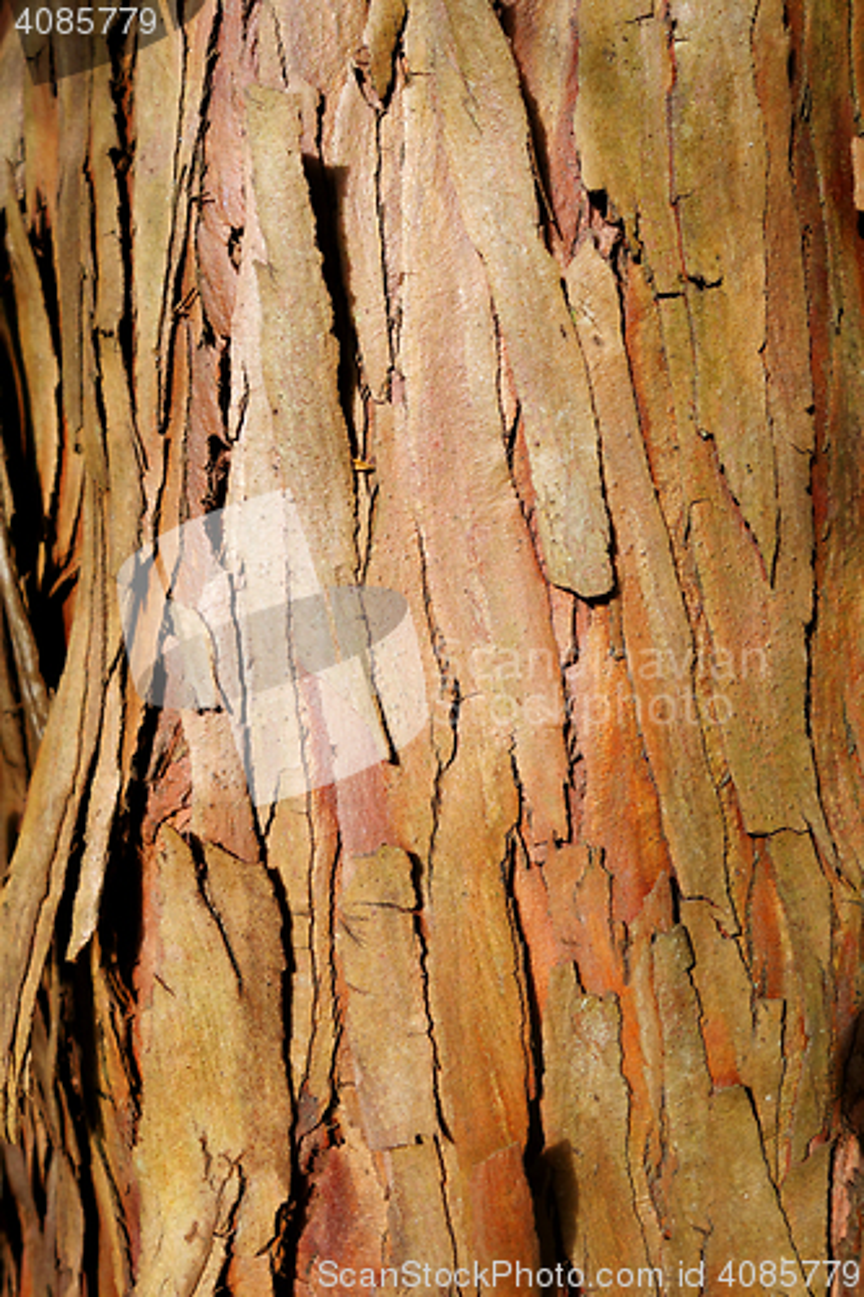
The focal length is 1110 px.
Looking through the camera, the flaking bark piece at (x=387, y=1002) is about 376 mm away.
A grasp on the flaking bark piece at (x=387, y=1002) requires a jaw opening of about 26 mm.
End to end, the flaking bark piece at (x=387, y=1002) spans about 100 mm.
